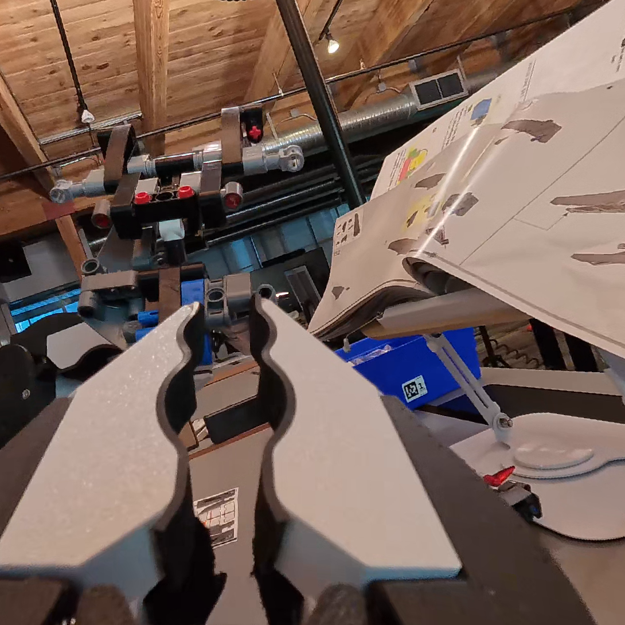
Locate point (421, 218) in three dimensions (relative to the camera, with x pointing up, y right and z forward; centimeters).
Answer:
(8.7, 9.8, 49.1)

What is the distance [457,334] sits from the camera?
78.5 centimetres

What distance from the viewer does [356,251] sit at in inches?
24.46

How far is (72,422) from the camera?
78mm

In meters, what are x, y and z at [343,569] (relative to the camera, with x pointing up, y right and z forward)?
(-0.036, 0.004, 0.064)

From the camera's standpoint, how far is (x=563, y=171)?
38.3cm

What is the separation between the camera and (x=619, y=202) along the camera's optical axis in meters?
0.348

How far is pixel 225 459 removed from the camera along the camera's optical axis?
78.1cm

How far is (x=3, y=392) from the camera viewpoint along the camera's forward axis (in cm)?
24.6

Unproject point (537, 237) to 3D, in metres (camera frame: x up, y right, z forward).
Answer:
(0.047, 0.144, 0.353)

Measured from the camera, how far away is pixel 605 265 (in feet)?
1.057

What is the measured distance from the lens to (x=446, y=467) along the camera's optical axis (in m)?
0.082
